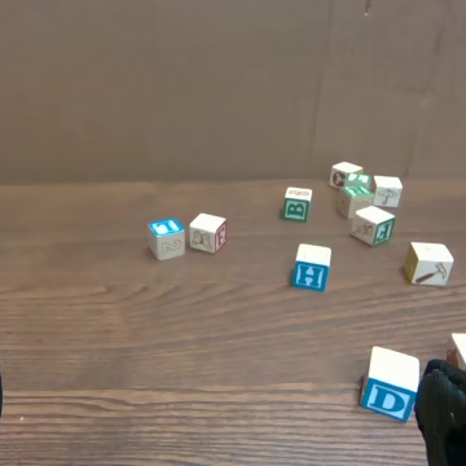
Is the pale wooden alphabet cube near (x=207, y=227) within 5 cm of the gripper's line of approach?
no
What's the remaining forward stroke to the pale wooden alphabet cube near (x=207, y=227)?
roughly 32.8 cm
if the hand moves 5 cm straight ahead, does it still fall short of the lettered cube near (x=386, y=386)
yes
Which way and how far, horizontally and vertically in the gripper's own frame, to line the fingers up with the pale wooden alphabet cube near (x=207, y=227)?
right by 1.5 cm; down by 11.5 cm
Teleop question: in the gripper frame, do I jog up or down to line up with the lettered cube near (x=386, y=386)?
down
